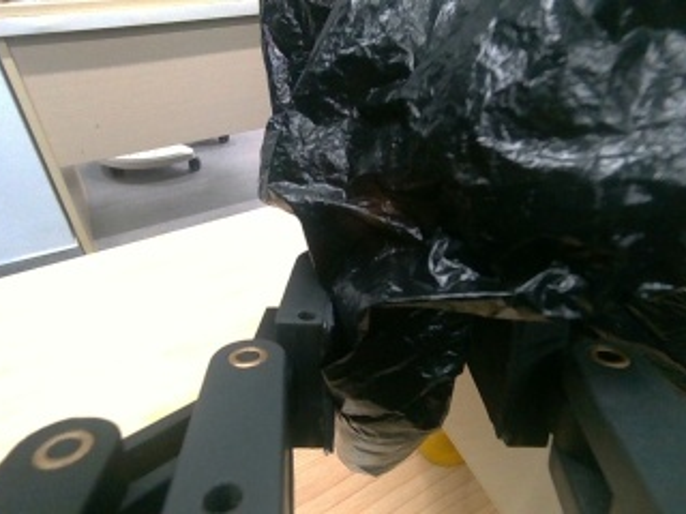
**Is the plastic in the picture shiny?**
Yes, it's shiny.

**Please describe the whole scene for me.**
Crinkled, glossy black plastic fills much of the upper right, with part of it bunched between the jaws of a dark gripper. Below is a pale wood-look surface, with a bit of something yellow showing near the bottom. In the background there is a beige desk panel, a gray floor and the wheeled base of what looks like a chair.

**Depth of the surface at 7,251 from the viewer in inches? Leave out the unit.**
54.5

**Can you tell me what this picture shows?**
A dark robotic gripper is holding a crinkled black plastic bag above a light wooden surface.

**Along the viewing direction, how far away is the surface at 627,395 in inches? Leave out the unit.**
2.4

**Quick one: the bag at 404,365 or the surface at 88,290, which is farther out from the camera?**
surface at 88,290

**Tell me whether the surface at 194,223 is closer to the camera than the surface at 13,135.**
no

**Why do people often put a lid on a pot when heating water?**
A lid traps heat and steam, so the water boils faster.

